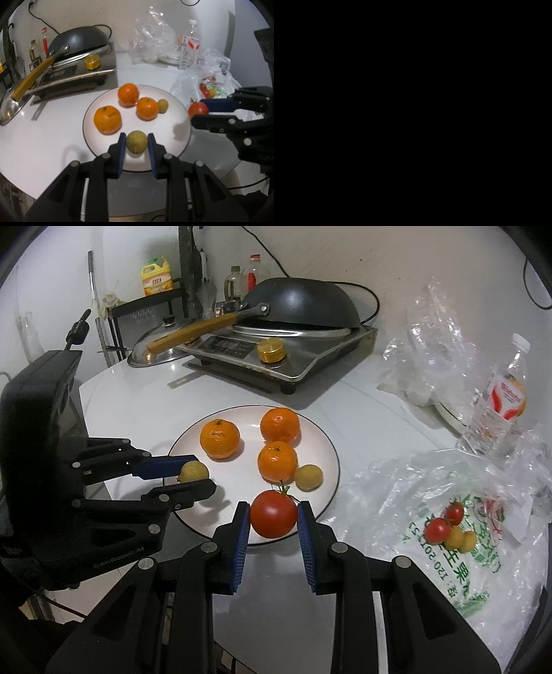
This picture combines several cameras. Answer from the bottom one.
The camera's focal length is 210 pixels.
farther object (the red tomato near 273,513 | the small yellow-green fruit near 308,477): The small yellow-green fruit.
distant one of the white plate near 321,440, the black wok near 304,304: The black wok.
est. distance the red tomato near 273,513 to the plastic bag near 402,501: 123 millimetres.
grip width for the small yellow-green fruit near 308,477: 28 millimetres.
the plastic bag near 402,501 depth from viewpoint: 157 millimetres.
